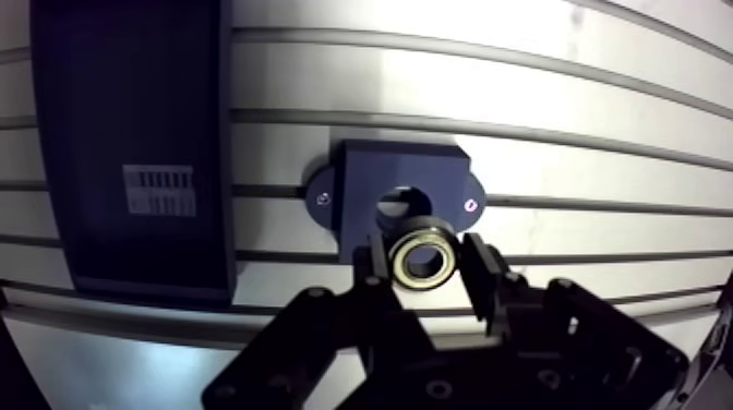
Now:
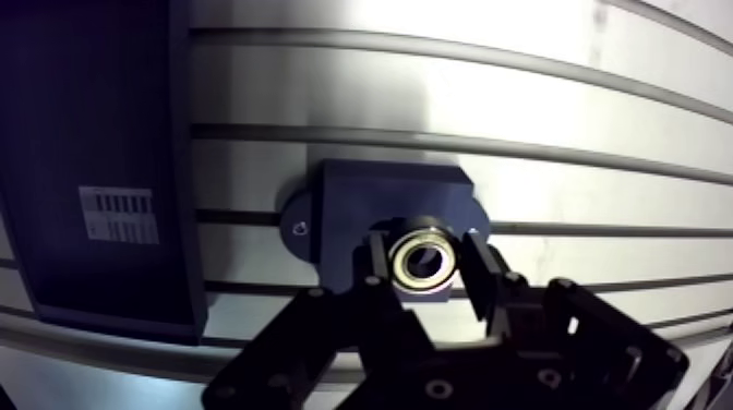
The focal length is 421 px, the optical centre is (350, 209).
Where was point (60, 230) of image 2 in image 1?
[102, 206]
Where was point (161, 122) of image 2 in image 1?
[205, 107]
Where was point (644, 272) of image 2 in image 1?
[627, 244]
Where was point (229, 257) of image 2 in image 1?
[259, 228]
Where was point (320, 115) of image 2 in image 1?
[341, 101]
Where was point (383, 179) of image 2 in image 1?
[396, 154]
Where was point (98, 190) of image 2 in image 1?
[142, 167]
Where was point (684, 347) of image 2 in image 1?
[671, 320]
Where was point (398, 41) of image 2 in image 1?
[407, 40]
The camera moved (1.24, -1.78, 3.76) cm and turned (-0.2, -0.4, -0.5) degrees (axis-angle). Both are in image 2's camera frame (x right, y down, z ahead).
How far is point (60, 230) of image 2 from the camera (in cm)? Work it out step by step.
Same point in image 1: (102, 206)
Lens distortion: too large to triangulate
Depth by eye ≈ 21.8 cm
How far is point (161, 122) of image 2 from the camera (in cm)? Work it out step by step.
Same point in image 1: (205, 107)
Lens distortion: too large to triangulate
Depth by eye ≈ 19.6 cm
